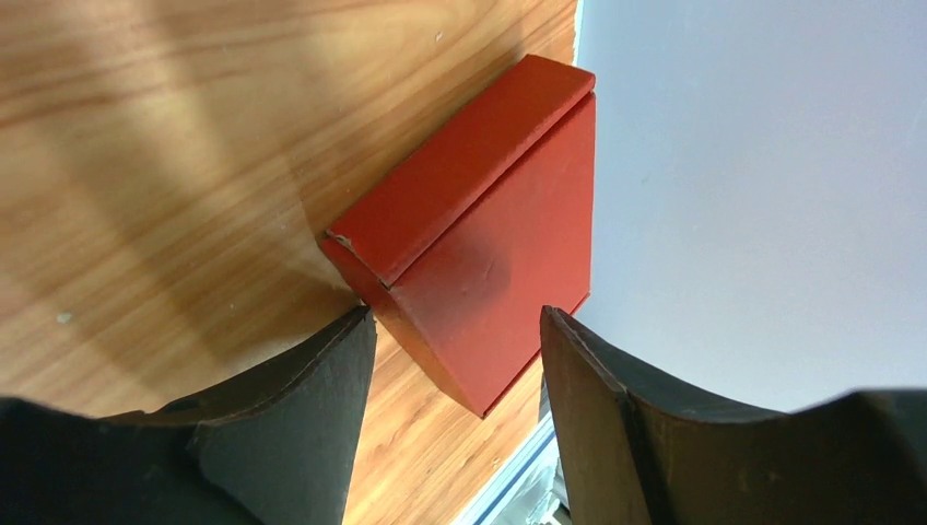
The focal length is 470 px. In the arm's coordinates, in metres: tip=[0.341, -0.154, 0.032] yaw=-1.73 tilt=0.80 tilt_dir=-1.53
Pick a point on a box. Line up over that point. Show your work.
Box: pixel (458, 245)
Going straight down, the gripper lands at: (440, 316)
Offset right in the picture: about 0.000 m
Offset up in the picture: about 0.034 m
Picture right, in the arm's axes = (cos(yaw), sin(yaw)) = (cos(-1.73), sin(-1.73)) = (-0.159, -0.987)
Picture up, in the arm's axes = (-sin(yaw), cos(yaw)) = (0.987, -0.159)
Move = offset right * picture right + offset up * picture up = 0.000 * (-0.159, -0.987) + 0.034 * (0.987, -0.159) = (0.034, -0.005) m
New position = tip + move = (0.341, -0.154) + (0.034, -0.005) = (0.375, -0.159) m
Distance to move = sqrt(0.034^2 + (-0.005)^2) = 0.034 m
Already lined up (within 0.02 m)? 0.034 >= 0.02, so no
